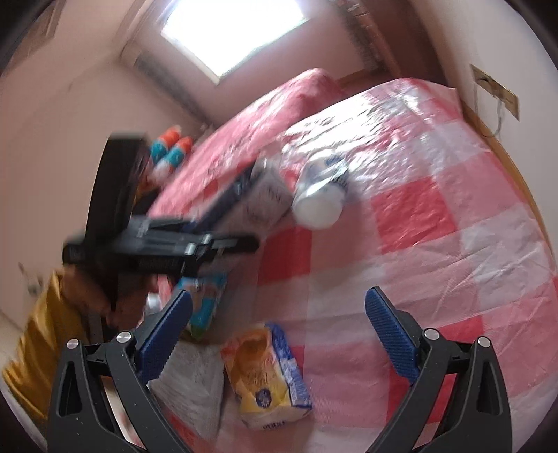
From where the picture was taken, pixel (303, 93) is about 90.2 centimetres away.
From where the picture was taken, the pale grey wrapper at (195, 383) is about 14.3 centimetres away.
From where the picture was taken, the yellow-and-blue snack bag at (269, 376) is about 11.6 centimetres away.
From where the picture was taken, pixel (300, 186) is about 21.1 centimetres away.
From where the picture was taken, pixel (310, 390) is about 10.8 centimetres away.
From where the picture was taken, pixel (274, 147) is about 35.2 centimetres away.
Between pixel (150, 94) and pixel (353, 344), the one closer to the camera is pixel (353, 344).
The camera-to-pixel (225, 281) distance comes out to 22.0 centimetres.
